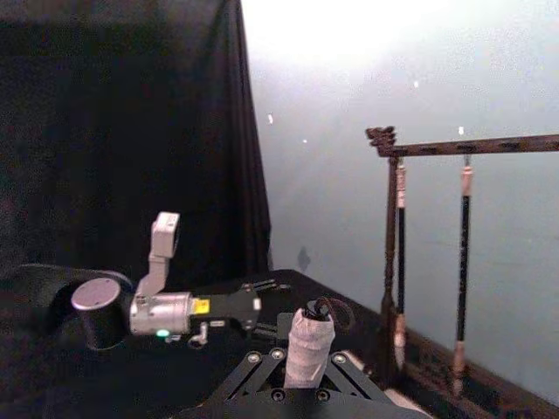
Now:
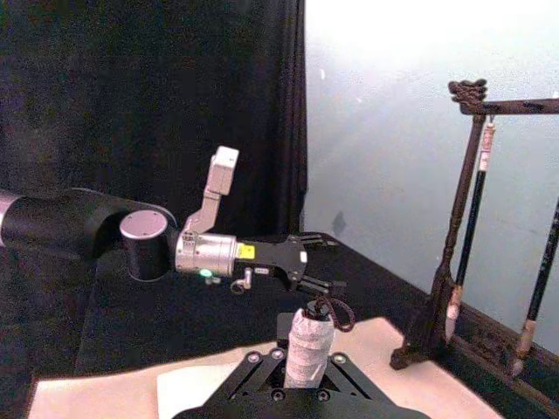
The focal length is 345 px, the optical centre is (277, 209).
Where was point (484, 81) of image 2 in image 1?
[392, 128]
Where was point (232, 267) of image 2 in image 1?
[188, 324]
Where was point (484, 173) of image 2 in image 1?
[403, 209]
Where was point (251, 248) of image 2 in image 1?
[206, 302]
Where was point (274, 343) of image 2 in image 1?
hidden
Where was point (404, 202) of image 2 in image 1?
[357, 234]
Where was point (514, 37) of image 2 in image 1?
[420, 81]
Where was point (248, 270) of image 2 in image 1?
[203, 324]
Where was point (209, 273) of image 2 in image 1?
[166, 333]
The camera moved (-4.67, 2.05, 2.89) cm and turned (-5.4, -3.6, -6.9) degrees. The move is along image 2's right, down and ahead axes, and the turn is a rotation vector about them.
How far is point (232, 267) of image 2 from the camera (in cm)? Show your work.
In image 1: (188, 324)
Lens distortion: small
Without the rotation = (188, 324) rotated by (5.4, 3.6, 6.9) degrees = (202, 278)
Shift in x = 202 - 232 = -30 px
Pixels from centre = 202 - 277 = -75 px
Depth = (focal length * move right - pixels from centre * move ahead) / shift = (345 * (-4.67) - (-75) * 2.89) / (-30) = (-1611.15 - (-216.75)) / (-30) = -1394.4 / (-30) = 46.5 cm
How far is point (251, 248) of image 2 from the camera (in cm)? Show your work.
In image 1: (206, 302)
Lens distortion: small
Without the rotation = (206, 302) rotated by (5.4, 3.6, 6.9) degrees = (221, 260)
Shift in x = 221 - 251 = -30 px
Pixels from centre = 221 - 277 = -56 px
Depth = (focal length * move right - pixels from centre * move ahead) / shift = (345 * (-4.67) - (-56) * 2.89) / (-30) = (-1611.15 - (-161.84)) / (-30) = -1449.31 / (-30) = 48.3 cm
